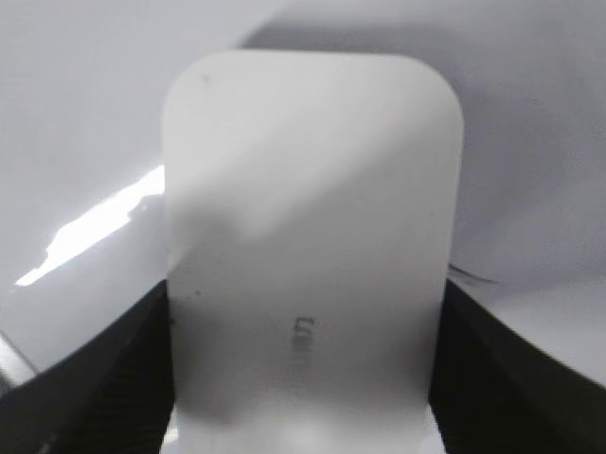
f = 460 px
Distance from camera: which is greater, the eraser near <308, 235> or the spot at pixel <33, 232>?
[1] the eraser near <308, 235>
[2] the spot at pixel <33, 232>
2
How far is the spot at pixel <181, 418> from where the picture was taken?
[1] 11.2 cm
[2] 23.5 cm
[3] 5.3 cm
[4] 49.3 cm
1
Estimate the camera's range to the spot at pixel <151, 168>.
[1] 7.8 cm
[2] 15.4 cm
2
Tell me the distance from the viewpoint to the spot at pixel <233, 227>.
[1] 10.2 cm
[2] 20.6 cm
1
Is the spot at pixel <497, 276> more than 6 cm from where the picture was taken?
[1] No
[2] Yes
2
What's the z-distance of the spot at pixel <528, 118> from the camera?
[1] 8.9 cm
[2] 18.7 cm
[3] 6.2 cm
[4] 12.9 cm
4
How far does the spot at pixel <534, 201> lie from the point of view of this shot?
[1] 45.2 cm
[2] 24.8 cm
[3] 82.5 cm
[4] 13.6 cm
4
